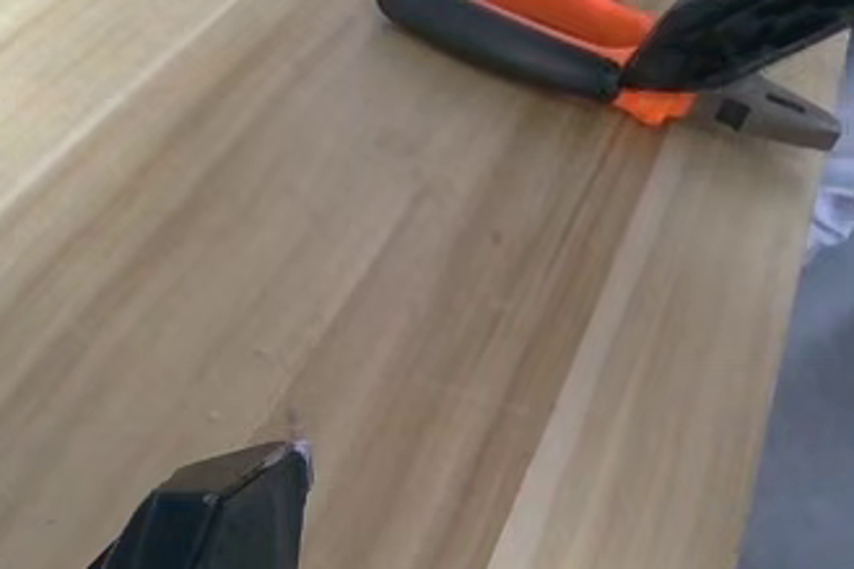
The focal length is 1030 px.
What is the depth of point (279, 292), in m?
0.244
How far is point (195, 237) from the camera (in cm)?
24.5
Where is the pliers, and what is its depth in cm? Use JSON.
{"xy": [510, 14], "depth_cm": 33.9}
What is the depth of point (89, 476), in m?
0.202
